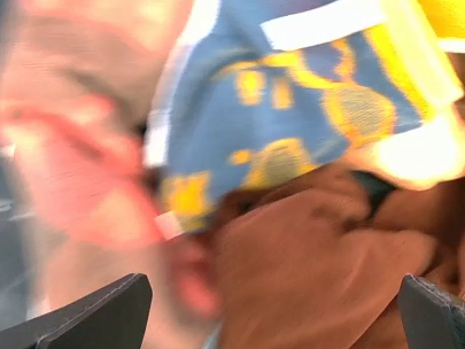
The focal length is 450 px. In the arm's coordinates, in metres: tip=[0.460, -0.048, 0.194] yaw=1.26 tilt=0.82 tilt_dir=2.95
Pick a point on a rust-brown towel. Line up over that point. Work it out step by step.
Rust-brown towel: pixel (310, 269)
Spot straight below the gripper: (291, 263)
Gap right in the picture ≈ 0.008 m
Gap up in the picture ≈ -0.004 m
Picture right, in the arm's axes = (cos(yaw), sin(yaw)) = (cos(1.26), sin(1.26)) = (0.306, 0.952)
Picture up, in the arm's axes = (-sin(yaw), cos(yaw)) = (-0.952, 0.306)
Move = gap right × picture right + gap up × picture up = 0.008 × (0.306, 0.952) + (-0.004) × (-0.952, 0.306) = (0.006, 0.006) m
Target = tip + move = (0.460, -0.048) + (0.006, 0.006) = (0.466, -0.042) m
Distance to move = √(0.006² + 0.006²) = 0.008 m
Lined up before the move (within 0.02 m)? 0.008 < 0.02, so yes
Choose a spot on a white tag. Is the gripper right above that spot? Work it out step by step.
White tag: pixel (354, 13)
Spot straight below the gripper: (291, 263)
Gap right in the picture ≈ 0.028 m
Gap up in the picture ≈ 0.125 m
Picture right, in the arm's axes = (cos(yaw), sin(yaw)) = (cos(1.26), sin(1.26)) = (0.306, 0.952)
Picture up, in the arm's axes = (-sin(yaw), cos(yaw)) = (-0.952, 0.306)
Move = gap right × picture right + gap up × picture up = 0.028 × (0.306, 0.952) + 0.125 × (-0.952, 0.306) = (-0.110, 0.065) m
Target = tip + move = (0.460, -0.048) + (-0.110, 0.065) = (0.350, 0.017) m
Distance to move = √((-0.110)² + 0.065²) = 0.128 m
Lined up (within 0.02 m)? 0.128 ≥ 0.02, so no
